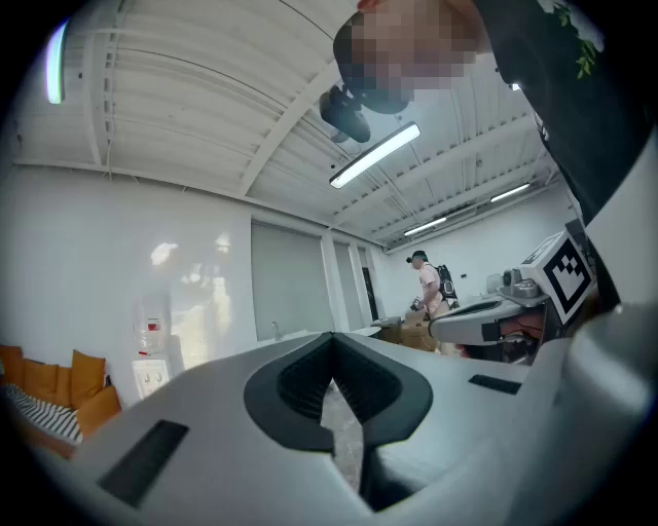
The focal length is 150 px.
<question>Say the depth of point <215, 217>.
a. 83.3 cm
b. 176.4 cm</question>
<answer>b. 176.4 cm</answer>
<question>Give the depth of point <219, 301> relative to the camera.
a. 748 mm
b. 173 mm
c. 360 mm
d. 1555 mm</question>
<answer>d. 1555 mm</answer>
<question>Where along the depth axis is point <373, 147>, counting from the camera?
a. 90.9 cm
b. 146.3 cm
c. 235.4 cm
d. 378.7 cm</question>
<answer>b. 146.3 cm</answer>
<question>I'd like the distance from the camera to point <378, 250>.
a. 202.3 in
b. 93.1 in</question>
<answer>a. 202.3 in</answer>
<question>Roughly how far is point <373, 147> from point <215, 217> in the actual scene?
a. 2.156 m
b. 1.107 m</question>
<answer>a. 2.156 m</answer>
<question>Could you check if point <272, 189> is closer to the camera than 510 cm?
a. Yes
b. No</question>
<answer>a. Yes</answer>
